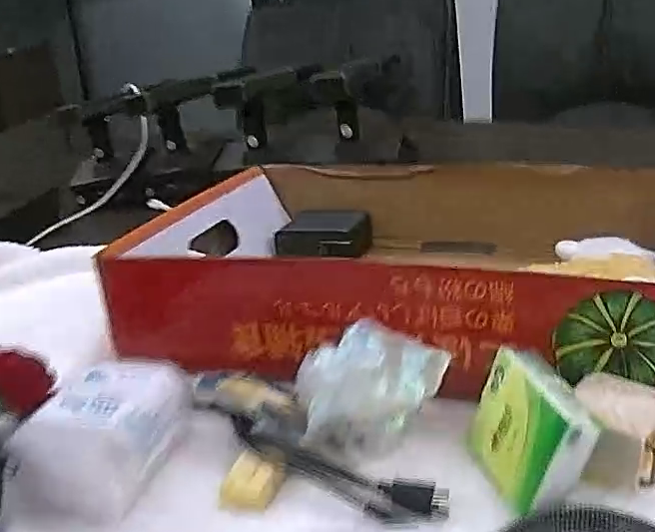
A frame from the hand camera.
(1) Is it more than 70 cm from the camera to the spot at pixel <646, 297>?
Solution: No.
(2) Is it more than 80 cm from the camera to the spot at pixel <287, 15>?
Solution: Yes.
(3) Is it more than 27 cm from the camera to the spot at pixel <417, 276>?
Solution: Yes.
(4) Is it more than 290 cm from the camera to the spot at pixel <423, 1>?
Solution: No.
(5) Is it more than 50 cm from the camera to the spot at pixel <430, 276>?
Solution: No.
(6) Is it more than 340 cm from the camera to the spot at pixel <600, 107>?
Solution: No.
